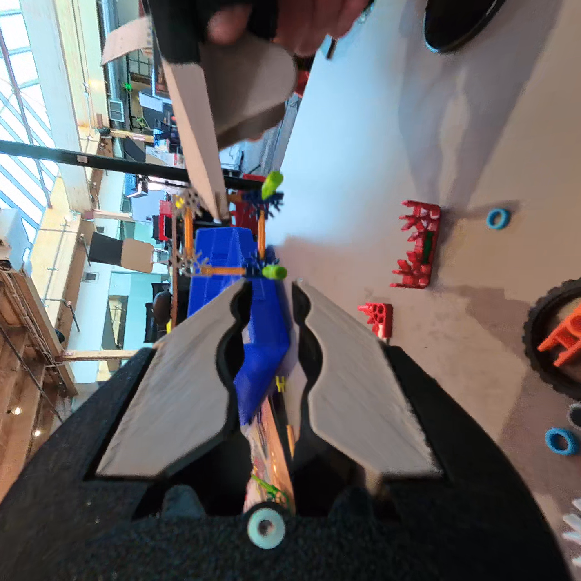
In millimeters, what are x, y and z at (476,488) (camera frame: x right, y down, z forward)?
(34, 37, 59)

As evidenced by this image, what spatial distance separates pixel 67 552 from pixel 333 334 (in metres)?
0.077

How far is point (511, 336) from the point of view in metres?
0.151

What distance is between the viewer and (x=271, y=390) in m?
0.453

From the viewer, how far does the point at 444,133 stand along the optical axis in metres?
0.198

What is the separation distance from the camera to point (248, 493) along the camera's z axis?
50.6 cm

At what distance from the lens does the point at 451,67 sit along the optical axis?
0.198 meters

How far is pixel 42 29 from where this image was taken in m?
5.106

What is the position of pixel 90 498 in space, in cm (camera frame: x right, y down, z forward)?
(-3.6, 3.7, 5.4)

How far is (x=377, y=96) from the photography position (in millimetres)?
262

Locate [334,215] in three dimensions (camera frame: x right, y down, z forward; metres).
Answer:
(0.039, -0.067, 0.313)

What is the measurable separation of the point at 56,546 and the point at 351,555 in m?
0.046

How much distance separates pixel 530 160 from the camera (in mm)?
152

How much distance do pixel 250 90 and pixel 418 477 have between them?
0.535 feet

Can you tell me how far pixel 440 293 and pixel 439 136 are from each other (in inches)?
3.56

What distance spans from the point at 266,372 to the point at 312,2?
0.357m

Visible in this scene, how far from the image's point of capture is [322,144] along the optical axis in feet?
1.140

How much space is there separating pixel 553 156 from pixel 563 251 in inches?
1.54
